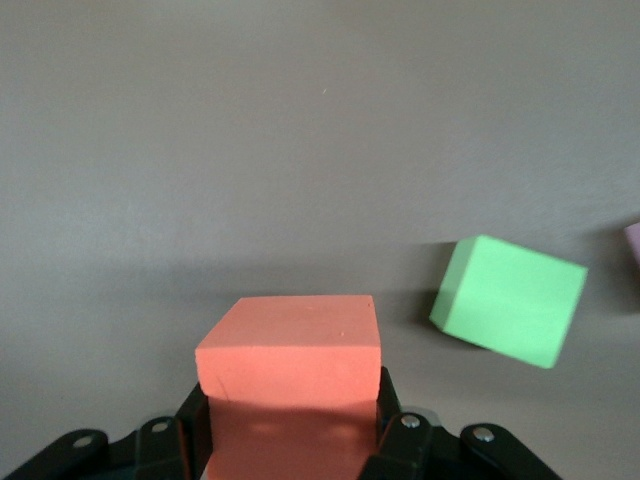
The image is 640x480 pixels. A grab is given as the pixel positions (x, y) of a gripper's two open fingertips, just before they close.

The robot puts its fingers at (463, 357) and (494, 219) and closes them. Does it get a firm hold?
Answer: Yes

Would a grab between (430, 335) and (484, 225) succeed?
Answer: Yes

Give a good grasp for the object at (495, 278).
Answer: [[477, 362], [525, 230]]

